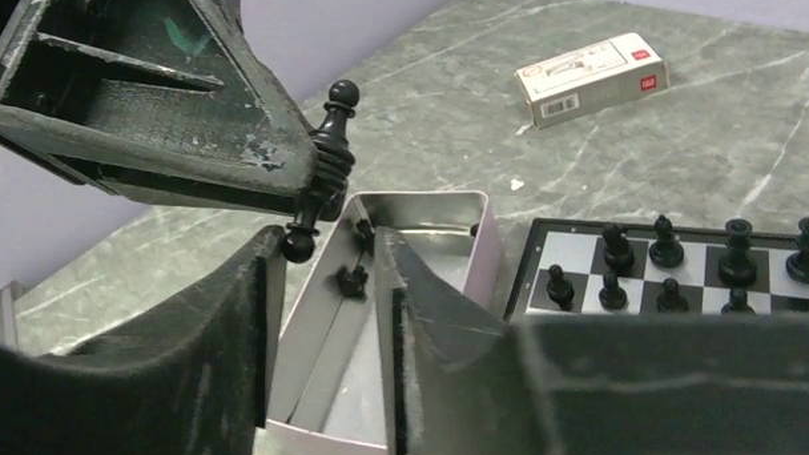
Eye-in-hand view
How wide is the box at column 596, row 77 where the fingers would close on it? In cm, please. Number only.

5.7

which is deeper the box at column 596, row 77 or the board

box

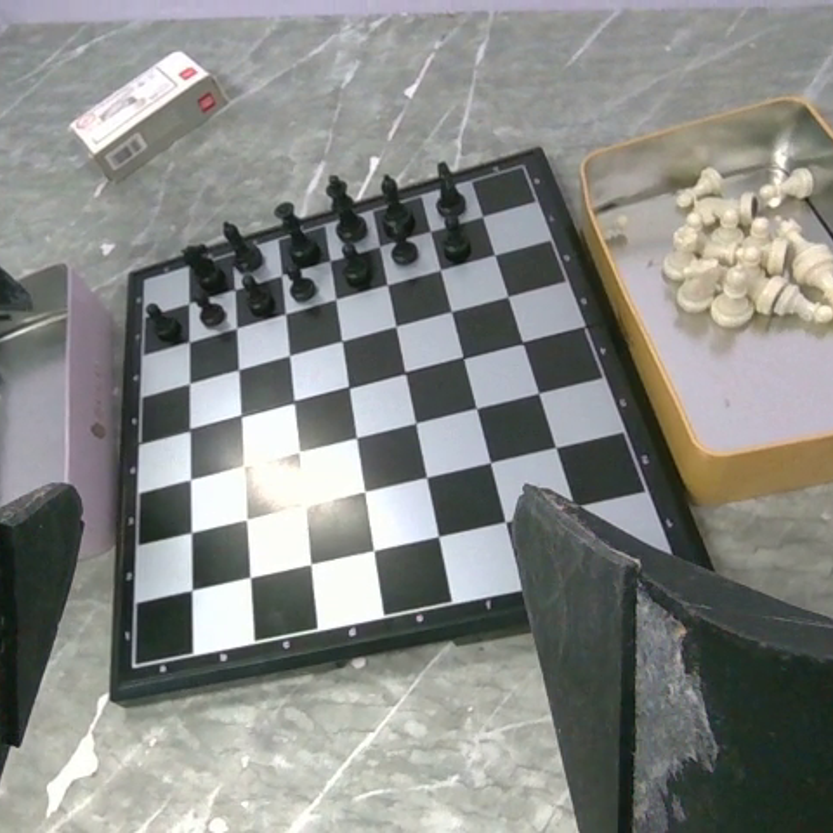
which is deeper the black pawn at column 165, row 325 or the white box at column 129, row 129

white box

